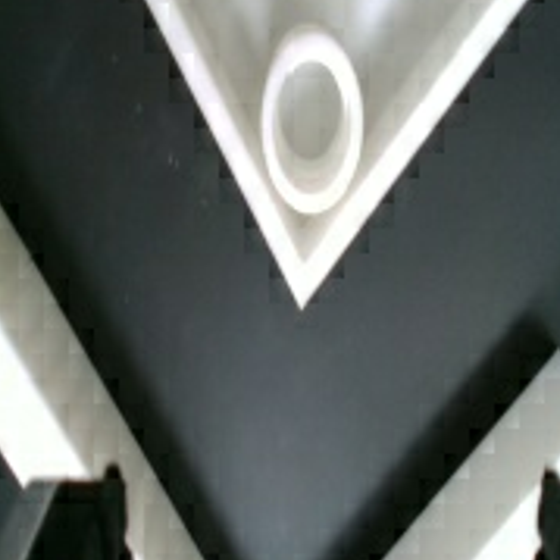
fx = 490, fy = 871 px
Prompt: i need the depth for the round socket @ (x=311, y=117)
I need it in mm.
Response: Roughly 179 mm from the viewpoint.

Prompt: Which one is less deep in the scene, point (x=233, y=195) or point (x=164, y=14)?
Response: The nearer one is point (x=164, y=14).

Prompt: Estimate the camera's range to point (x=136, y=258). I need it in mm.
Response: Roughly 189 mm.

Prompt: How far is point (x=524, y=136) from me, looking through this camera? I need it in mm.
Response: Roughly 181 mm from the viewpoint.

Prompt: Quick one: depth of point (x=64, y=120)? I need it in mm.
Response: Estimated at 180 mm.

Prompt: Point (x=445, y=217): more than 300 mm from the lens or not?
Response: no

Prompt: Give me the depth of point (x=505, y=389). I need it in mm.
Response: Close to 201 mm.

